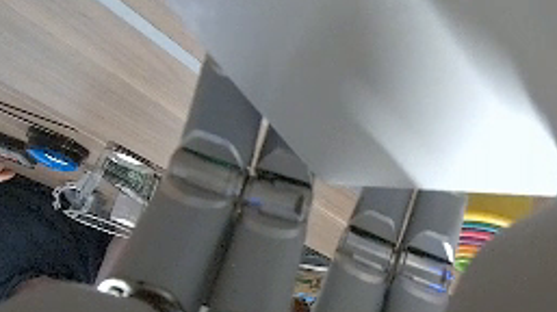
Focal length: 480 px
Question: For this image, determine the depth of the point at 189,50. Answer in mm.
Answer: about 386 mm

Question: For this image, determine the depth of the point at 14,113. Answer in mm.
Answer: about 871 mm

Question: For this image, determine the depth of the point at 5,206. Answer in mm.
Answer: about 1347 mm

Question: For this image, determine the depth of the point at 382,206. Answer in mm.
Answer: about 131 mm

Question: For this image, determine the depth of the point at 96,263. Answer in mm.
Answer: about 1413 mm

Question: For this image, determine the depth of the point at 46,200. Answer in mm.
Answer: about 1367 mm

